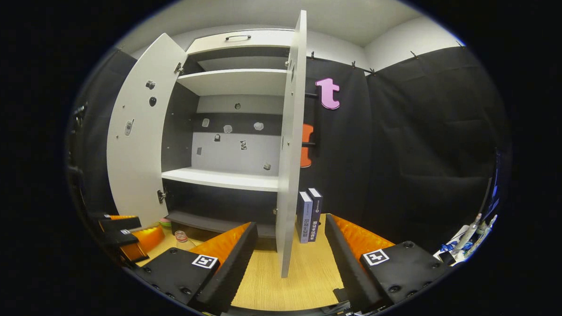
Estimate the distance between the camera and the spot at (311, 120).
approx. 98.7cm

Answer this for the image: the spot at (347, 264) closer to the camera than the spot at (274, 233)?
yes

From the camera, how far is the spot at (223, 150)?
approx. 77.9cm

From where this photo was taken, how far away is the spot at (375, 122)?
approx. 100.1cm

